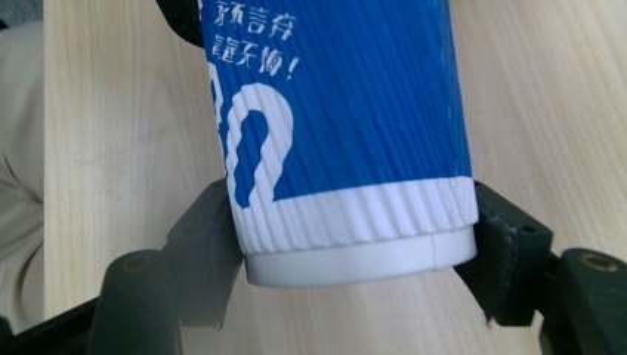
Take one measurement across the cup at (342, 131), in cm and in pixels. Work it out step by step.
Actual size ~ 5.1 cm
Edges: (222, 149), (462, 115)
Size in the image = sqrt((462 - 222)**2 + (149 - 115)**2) = 242 px
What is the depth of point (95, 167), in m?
0.19
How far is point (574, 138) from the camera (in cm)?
20.0
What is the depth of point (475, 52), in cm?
21.4
